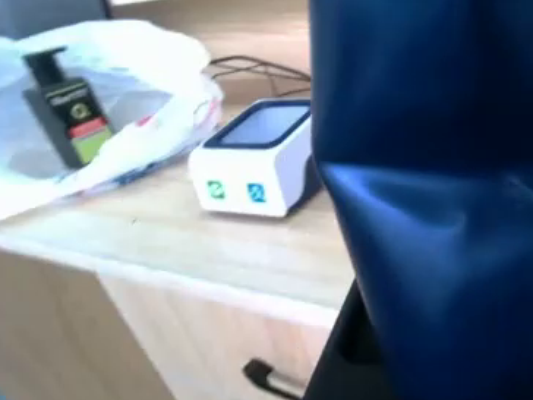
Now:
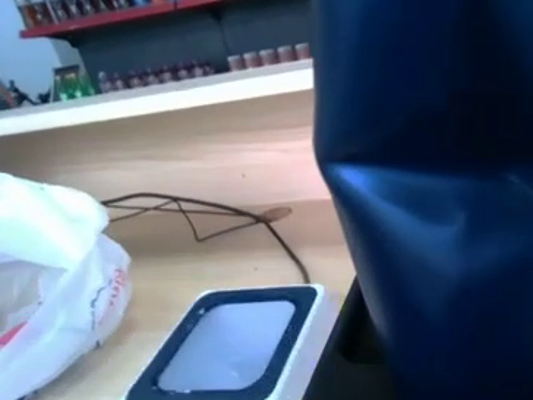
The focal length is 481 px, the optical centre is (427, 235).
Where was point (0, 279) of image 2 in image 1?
[143, 104]
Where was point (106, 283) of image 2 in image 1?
[204, 101]
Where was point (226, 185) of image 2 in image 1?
[303, 56]
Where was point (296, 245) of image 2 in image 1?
hidden
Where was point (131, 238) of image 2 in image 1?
[231, 92]
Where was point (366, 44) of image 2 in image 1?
on the gripper
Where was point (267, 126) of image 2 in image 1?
hidden
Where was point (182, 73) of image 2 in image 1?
out of view
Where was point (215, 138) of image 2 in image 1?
[296, 14]
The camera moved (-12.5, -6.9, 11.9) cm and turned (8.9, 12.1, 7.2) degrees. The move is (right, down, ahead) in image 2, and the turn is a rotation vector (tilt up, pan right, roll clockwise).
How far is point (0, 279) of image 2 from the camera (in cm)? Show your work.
In image 1: (143, 104)
Lens distortion: too large to triangulate
Estimated depth ≈ 44.1 cm
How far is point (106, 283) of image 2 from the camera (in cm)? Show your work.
In image 1: (204, 101)
Lens distortion: small
Corrected for the turn = (204, 101) rotated by (-8.9, -12.1, -7.2) degrees = (61, 205)
Disparity in y = 205 - 283 = -78 px
Pixels from centre = 205 - 235 = -30 px
Depth = (focal length · move down - pixels from centre · move ahead) / disparity = (481 · (-6.9) - (-30) · 11.9) / (-78) = (-3318.9 - (-357)) / (-78) = -2961.9 / (-78) = 38.0 cm
